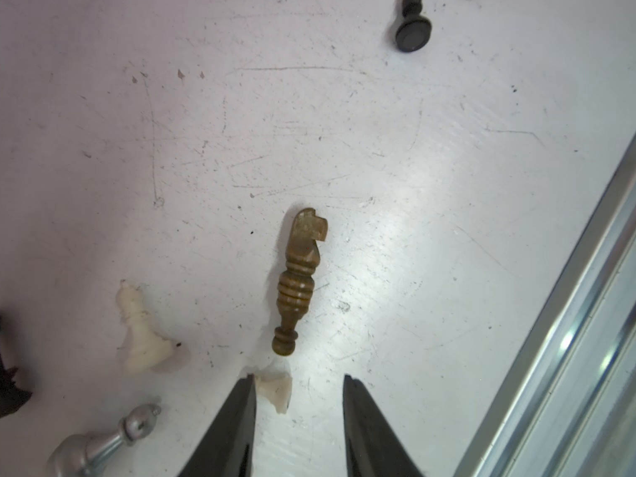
(1) In this picture, how far from the camera is the spot at pixel (125, 299)? Answer in cm. A rough figure will do. Just the number.
Solution: 12
(2) distance camera the spot at pixel (150, 390)
Answer in cm. A rough figure will do. Just the number.
Solution: 13
(3) Please verify whether the lens is less than 6 centimetres from the spot at pixel (296, 409).
Solution: no
